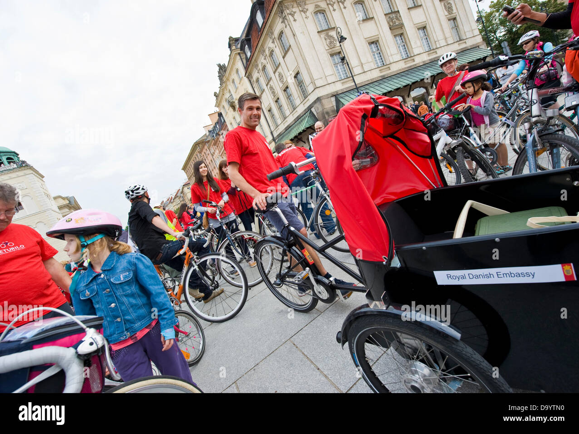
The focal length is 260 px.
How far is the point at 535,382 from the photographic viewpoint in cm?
107

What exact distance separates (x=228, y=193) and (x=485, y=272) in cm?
447

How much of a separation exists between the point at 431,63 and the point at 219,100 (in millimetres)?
30584

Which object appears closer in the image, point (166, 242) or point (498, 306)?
point (498, 306)

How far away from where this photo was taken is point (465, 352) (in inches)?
43.6

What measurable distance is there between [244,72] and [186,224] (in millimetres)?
26319

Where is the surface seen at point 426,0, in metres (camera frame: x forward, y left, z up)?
(21.05, -11.04, 17.48)

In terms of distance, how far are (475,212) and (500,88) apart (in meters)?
3.92

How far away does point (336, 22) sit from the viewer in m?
19.5

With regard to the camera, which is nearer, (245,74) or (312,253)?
(312,253)

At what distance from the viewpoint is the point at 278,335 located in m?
2.58

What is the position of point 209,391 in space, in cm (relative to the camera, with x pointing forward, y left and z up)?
(225, 68, -149)

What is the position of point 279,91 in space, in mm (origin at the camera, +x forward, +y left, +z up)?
(23633, 895, 11304)

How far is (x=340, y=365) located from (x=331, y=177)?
1.46 m

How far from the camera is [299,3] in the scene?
61.5 feet

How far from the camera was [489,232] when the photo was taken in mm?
1384

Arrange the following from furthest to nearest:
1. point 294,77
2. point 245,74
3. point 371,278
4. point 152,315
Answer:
point 245,74
point 294,77
point 152,315
point 371,278

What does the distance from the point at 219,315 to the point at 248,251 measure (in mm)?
1122

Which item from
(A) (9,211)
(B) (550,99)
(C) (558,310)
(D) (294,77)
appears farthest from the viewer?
(D) (294,77)

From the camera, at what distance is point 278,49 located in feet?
69.9

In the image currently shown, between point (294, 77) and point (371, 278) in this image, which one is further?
point (294, 77)

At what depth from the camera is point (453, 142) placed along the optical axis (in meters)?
3.76

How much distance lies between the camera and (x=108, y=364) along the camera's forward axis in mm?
1211
